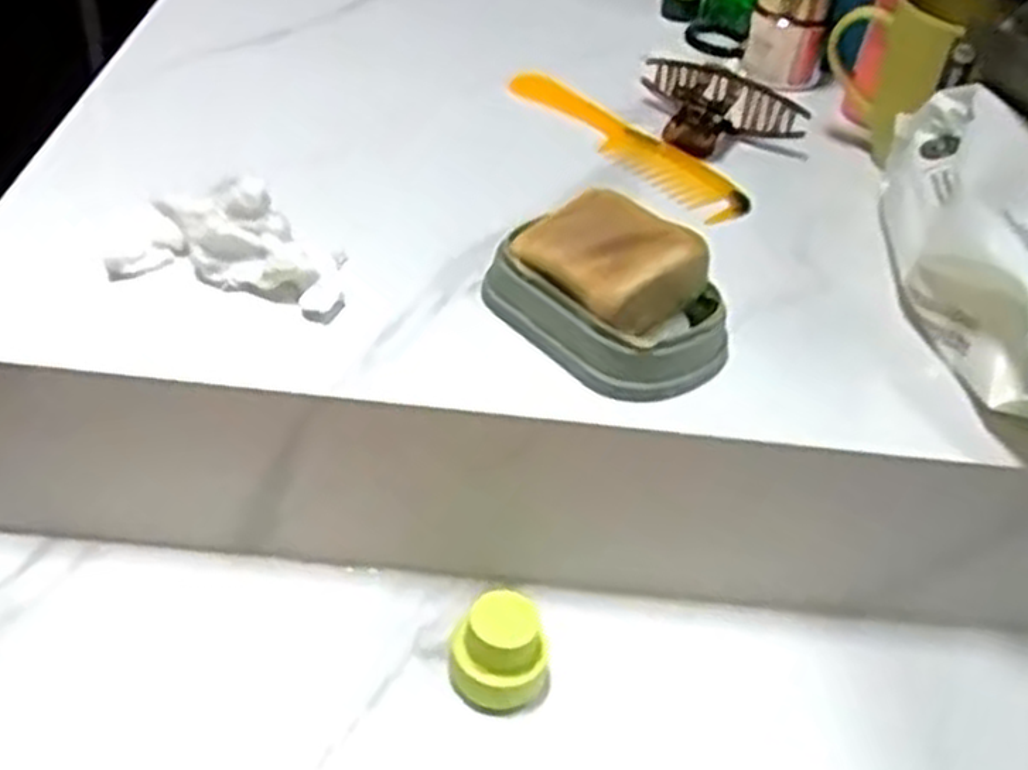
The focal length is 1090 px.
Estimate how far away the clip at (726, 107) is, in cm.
72.3
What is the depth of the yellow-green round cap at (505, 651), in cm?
52.3
